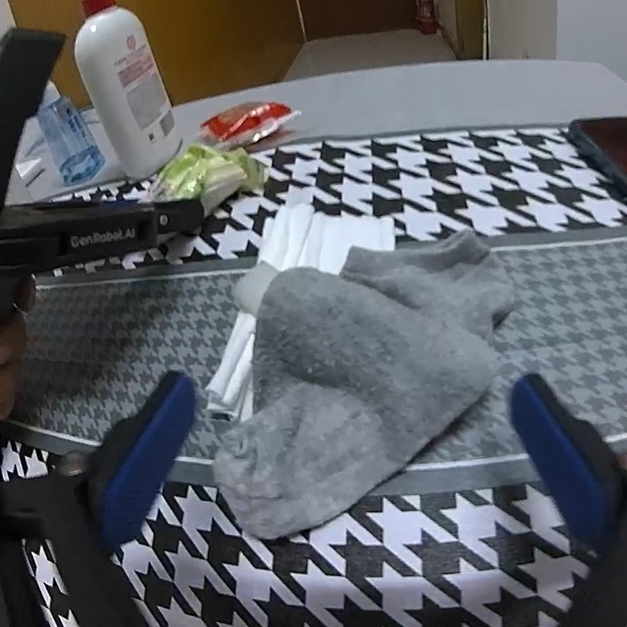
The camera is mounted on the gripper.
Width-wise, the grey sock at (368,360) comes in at 3.0 inches.
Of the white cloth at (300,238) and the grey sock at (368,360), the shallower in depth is the grey sock.
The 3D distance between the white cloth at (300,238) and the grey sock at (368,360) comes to 3.7 inches.
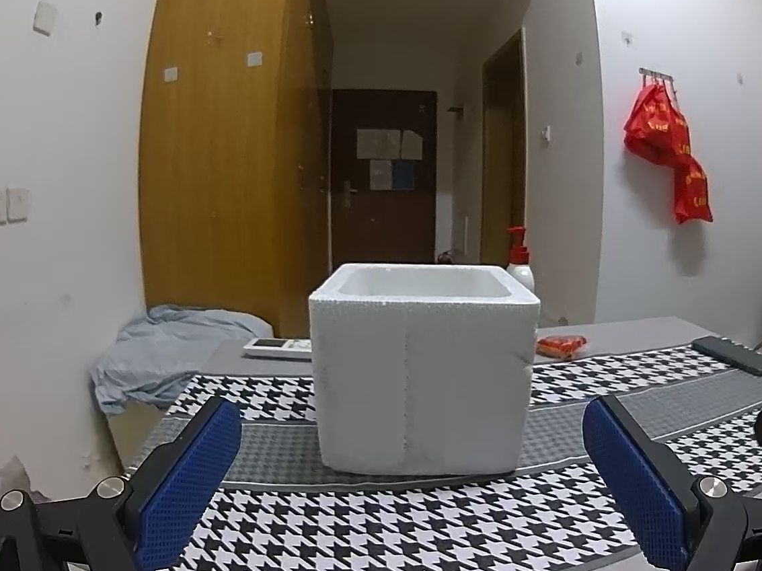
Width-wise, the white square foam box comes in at 6.8 inches.
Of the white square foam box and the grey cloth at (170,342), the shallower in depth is the white square foam box.
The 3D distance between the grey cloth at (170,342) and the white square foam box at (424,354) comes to 48.3 inches.
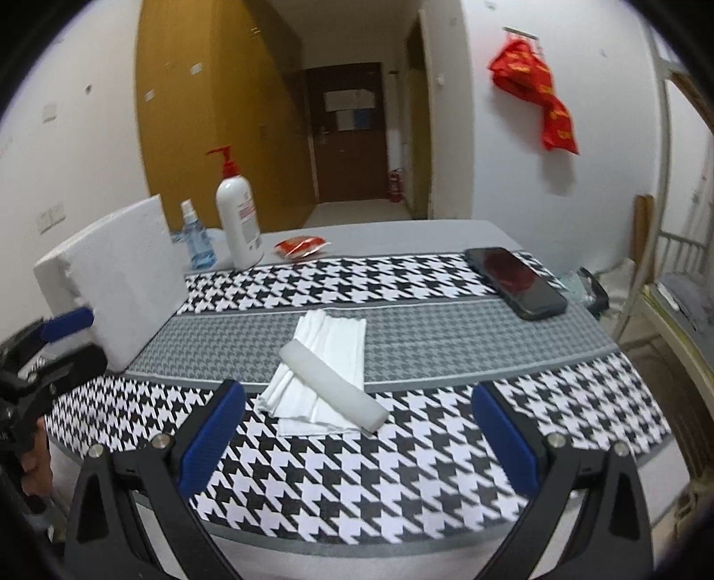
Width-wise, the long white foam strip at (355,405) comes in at 0.8 inches.
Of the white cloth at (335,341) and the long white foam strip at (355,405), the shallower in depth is the long white foam strip.
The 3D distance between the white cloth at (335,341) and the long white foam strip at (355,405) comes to 2.9 inches.
